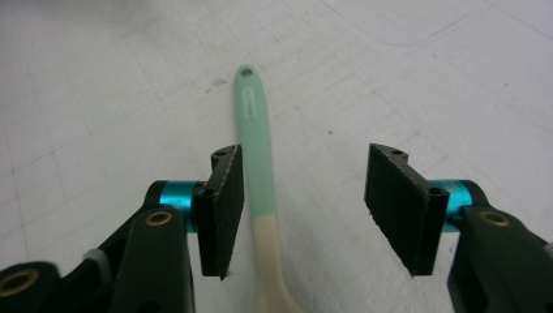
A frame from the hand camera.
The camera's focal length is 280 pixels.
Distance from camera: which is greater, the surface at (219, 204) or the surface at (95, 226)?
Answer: surface at (95, 226)
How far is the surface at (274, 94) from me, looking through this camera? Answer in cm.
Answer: 18.6
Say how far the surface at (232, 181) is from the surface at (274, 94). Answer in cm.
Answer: 11.2
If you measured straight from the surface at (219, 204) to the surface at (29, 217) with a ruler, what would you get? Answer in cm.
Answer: 14.9
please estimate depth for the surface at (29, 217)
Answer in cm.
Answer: 15.4
